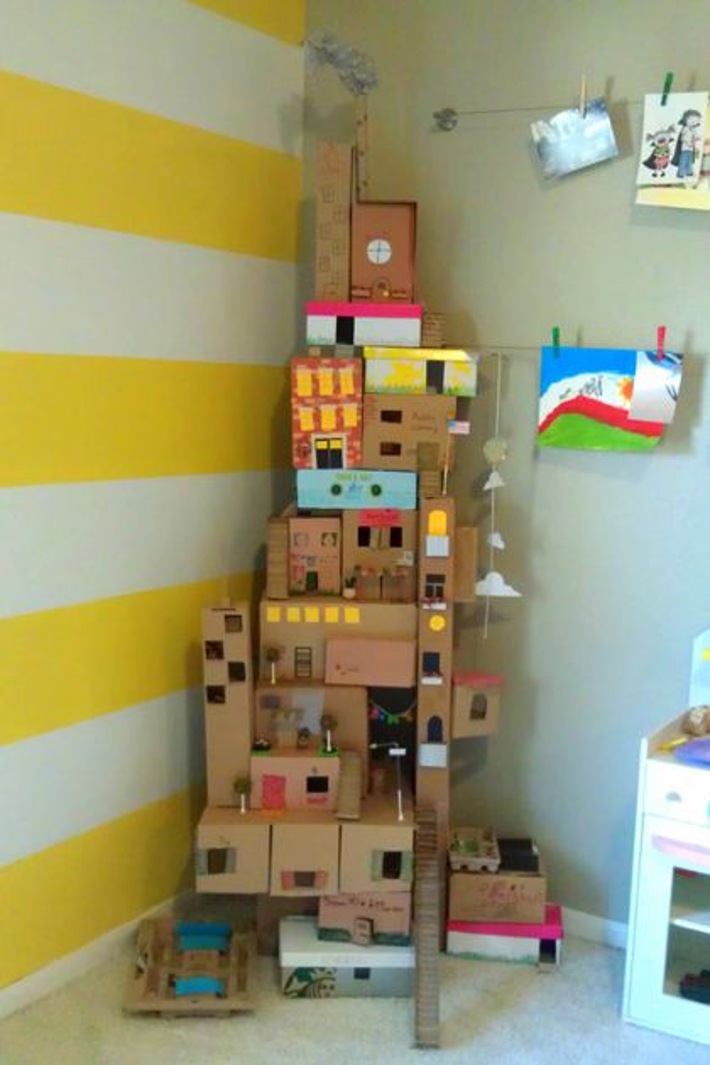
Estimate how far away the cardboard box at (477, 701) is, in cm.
253.5
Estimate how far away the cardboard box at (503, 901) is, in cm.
250.4
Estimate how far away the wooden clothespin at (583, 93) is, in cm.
240.3
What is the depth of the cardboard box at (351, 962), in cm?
234.6
